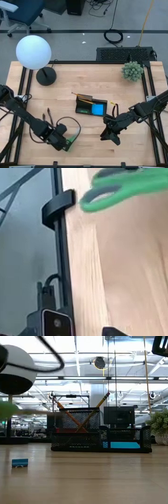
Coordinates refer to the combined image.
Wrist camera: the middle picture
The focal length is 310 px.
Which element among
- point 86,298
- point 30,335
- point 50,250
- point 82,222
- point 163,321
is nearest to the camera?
point 30,335

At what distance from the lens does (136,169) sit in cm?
29.8

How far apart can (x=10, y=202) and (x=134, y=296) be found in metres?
1.966

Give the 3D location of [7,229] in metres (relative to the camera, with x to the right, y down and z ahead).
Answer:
(-0.519, -0.153, 2.058)

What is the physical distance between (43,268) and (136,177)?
4.615 ft

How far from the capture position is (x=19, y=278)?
1765mm

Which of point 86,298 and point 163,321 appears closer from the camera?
point 163,321

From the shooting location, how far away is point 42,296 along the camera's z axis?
0.350m

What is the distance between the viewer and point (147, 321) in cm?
29.9

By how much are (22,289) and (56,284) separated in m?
1.346

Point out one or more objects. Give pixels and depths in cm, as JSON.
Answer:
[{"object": "scissors", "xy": [152, 178], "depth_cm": 28.5}]

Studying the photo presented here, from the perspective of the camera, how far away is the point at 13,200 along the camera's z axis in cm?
214.7

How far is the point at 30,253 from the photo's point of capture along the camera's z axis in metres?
1.792

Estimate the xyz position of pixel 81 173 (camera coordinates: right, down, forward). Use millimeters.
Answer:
(-6, -107, 445)

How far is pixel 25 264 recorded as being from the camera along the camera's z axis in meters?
1.775

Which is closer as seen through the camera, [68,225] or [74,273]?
[74,273]

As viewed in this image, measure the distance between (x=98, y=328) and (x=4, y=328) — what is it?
147.4 centimetres

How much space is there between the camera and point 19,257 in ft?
6.048
